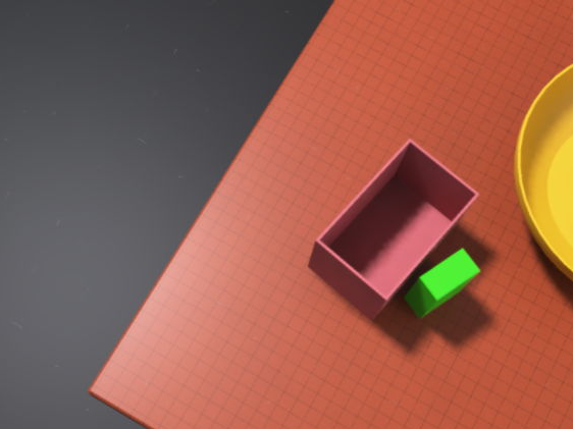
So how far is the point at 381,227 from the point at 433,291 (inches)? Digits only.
3.8
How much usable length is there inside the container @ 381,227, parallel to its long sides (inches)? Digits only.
4.2
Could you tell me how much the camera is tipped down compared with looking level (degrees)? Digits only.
70
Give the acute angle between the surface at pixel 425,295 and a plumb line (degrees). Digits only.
1
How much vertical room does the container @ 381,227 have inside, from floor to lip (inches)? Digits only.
2.7
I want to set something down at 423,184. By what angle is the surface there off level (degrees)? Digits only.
90
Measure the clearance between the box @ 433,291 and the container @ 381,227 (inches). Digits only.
0.3
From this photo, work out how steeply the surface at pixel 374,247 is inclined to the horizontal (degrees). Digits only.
0
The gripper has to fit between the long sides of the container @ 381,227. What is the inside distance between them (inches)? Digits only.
2.5
